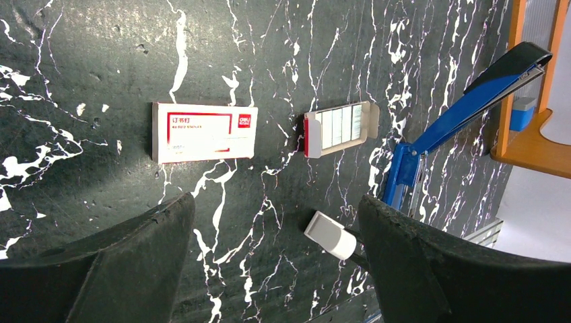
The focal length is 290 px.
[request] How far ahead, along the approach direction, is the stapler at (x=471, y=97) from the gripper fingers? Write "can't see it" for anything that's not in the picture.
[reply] 6.0 in.
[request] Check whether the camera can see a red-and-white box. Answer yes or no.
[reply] Yes.
